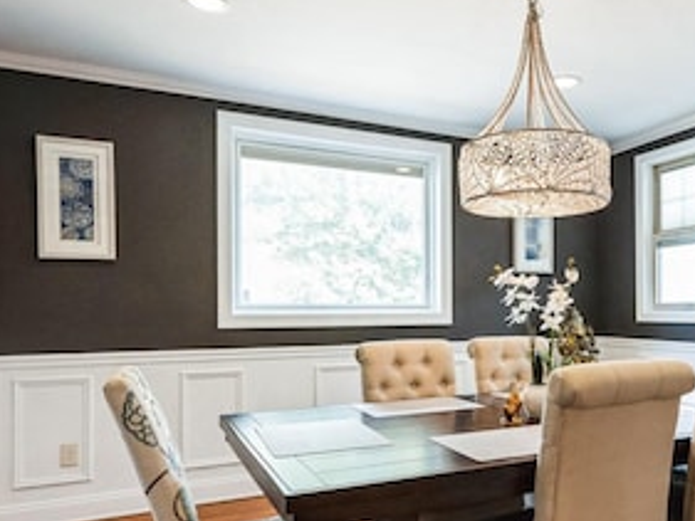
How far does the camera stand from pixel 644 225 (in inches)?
176

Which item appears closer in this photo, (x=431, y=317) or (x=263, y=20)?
(x=263, y=20)

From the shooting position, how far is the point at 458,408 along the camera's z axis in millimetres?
2594

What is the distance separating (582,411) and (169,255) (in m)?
3.04

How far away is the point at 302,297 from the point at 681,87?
270 centimetres

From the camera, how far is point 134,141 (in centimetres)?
403

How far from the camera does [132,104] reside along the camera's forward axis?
4.03m

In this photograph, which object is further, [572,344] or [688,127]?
[688,127]

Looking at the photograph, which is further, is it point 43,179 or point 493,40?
point 43,179

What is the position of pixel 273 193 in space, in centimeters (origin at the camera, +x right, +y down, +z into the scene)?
(-41, -41, 436)

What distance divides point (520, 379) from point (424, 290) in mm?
1480

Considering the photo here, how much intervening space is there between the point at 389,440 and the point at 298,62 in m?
2.28

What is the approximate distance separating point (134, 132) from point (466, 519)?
2852 mm

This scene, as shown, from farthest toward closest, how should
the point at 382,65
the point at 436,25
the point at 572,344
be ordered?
the point at 382,65
the point at 436,25
the point at 572,344

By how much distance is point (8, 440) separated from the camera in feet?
12.2

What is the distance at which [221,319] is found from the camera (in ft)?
13.4

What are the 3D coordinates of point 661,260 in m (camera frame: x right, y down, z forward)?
(2.32, 0.00, 4.37)

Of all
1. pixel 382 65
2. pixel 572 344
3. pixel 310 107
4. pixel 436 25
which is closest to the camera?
pixel 572 344

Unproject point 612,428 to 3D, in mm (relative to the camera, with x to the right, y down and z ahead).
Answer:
(656, 417, 1469)

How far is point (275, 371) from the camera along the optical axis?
411 cm

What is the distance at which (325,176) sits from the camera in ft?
14.7

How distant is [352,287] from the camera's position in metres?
4.46

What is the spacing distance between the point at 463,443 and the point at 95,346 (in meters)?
2.59
